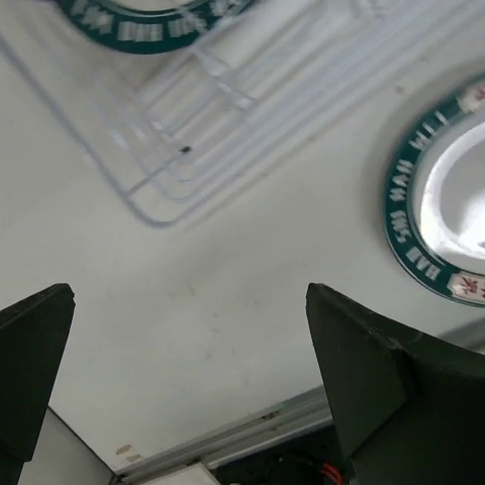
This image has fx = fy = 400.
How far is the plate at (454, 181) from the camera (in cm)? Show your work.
True span ≈ 16.1 cm
Opposite edges: (453, 93), (453, 299)
Apparent span = 299 − 93 = 206 px
Depth = focal length × true span / apparent span = 400 × 16.1 / 206 = 31.3 cm
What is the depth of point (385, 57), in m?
0.286
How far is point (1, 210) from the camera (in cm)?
42.0
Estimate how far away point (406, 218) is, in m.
0.311
